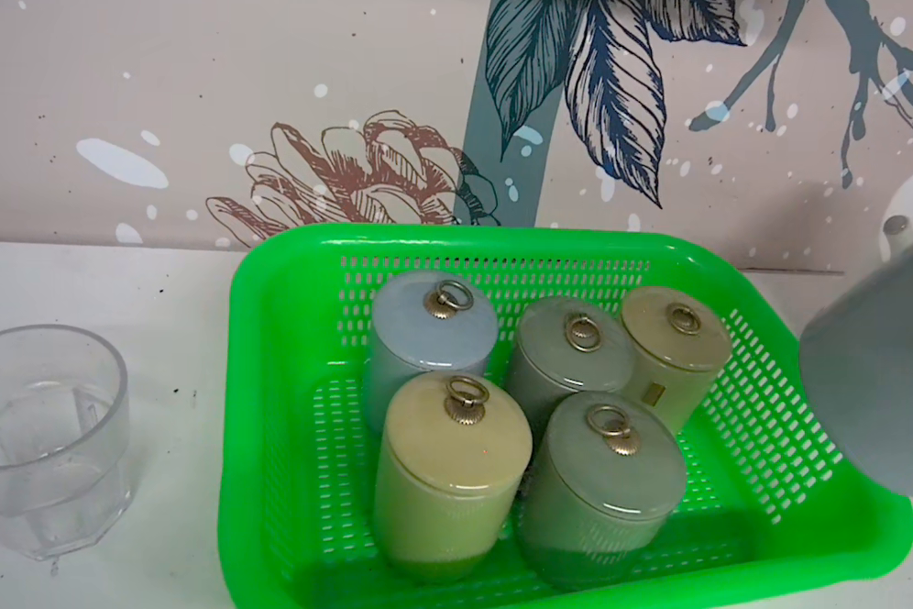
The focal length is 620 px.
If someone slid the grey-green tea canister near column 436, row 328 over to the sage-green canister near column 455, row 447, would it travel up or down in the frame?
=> down
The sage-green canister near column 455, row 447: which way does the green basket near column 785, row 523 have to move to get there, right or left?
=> left
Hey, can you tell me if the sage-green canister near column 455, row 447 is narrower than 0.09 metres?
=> yes
